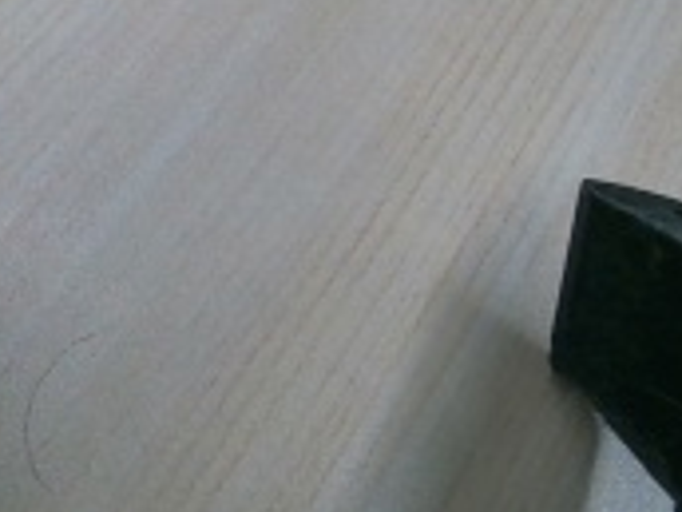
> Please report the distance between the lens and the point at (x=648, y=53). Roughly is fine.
0.14 metres
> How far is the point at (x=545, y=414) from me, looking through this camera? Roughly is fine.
0.11 metres
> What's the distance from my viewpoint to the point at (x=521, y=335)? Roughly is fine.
0.11 metres
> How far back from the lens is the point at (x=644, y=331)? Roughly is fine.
0.09 metres
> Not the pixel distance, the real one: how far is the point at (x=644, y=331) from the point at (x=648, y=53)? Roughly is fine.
0.06 metres
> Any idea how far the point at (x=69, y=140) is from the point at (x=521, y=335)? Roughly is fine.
0.06 metres
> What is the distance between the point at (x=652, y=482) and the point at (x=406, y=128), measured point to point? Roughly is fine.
0.05 metres
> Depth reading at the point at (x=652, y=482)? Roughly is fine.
0.11 metres
